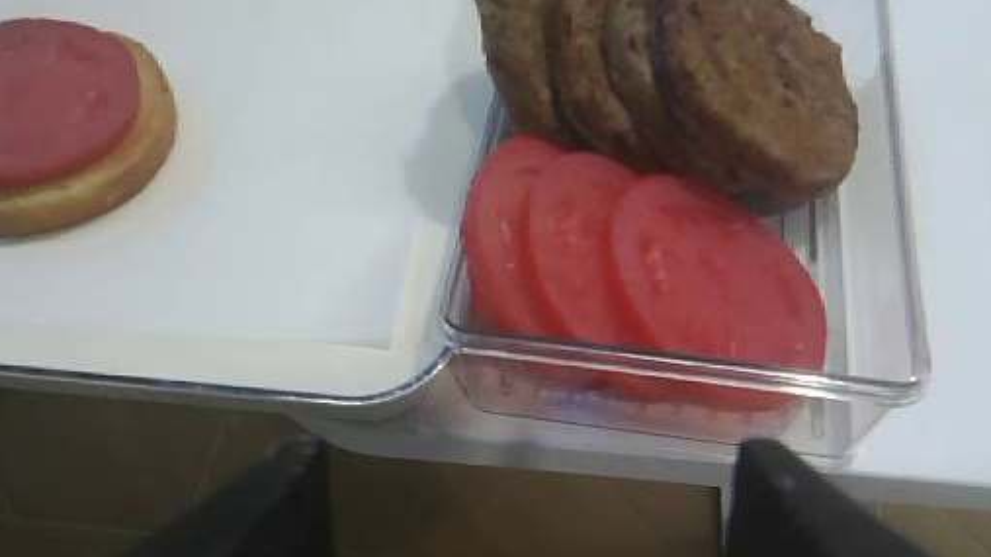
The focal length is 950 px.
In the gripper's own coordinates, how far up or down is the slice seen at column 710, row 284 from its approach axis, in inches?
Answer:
Go 1.3 inches down.
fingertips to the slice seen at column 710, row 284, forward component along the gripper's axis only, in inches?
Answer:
Roughly 6.8 inches ahead of the tips.
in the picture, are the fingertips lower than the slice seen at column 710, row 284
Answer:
Yes.
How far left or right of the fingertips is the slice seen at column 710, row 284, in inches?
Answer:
My estimate is 2.2 inches to the right.
